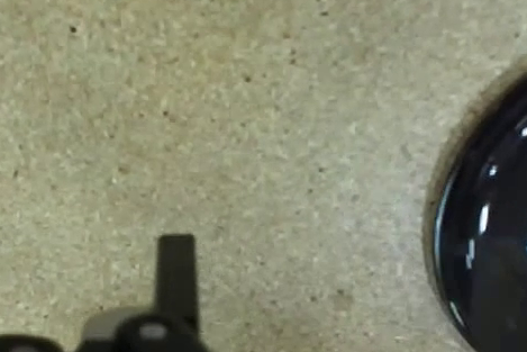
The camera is 236 mm above the table.
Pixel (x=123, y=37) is 0 mm above the table.
